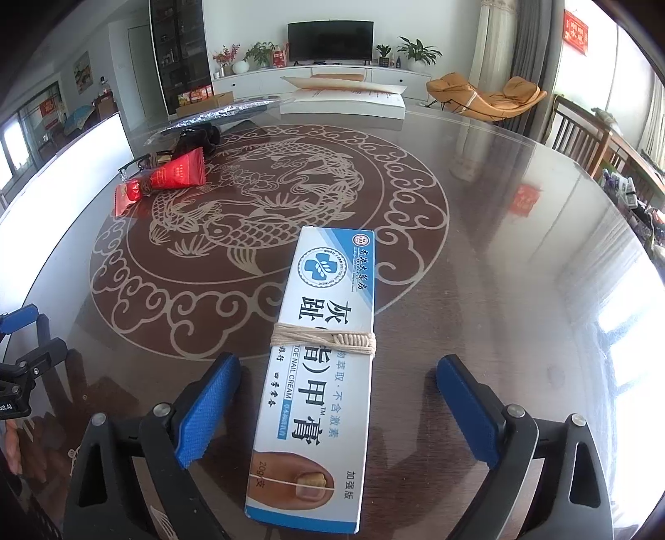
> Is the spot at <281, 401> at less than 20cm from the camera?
yes
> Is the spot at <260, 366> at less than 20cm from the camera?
yes
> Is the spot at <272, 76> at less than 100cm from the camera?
no
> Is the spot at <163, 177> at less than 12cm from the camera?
no
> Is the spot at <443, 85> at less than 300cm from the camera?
yes
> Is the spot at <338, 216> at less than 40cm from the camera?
yes
